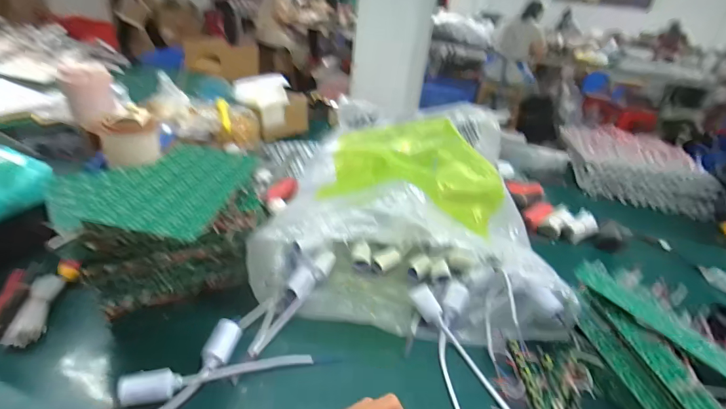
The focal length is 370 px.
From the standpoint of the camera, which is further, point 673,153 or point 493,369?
point 673,153

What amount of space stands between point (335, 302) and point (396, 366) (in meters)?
0.121

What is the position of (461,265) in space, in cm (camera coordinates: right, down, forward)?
(15.6, 9.7, 58.7)

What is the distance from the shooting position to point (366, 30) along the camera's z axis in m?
2.250

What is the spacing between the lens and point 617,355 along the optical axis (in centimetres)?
42.7

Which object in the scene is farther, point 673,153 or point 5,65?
point 5,65

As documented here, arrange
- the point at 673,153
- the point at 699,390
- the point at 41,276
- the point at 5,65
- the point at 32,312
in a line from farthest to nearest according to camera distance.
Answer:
the point at 5,65
the point at 673,153
the point at 41,276
the point at 32,312
the point at 699,390

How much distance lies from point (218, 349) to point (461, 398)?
0.896ft

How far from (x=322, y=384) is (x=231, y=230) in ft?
0.687

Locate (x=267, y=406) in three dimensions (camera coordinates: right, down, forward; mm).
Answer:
(-104, 219, 402)

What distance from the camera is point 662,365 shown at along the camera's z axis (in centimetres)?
39.0

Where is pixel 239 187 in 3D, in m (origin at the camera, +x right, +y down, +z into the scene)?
(-0.149, -0.021, 0.446)

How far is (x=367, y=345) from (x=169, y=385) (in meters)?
0.221

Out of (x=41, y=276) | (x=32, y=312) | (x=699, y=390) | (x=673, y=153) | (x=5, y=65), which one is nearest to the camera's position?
(x=699, y=390)

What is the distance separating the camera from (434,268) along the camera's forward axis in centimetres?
57.1

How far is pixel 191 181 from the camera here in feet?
1.404

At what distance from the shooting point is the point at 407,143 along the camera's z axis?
0.687 meters

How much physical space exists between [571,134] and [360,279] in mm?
909

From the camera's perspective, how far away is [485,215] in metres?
0.564

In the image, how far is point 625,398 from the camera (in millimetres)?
410

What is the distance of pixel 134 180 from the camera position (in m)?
0.418

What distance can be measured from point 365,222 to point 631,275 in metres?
0.357
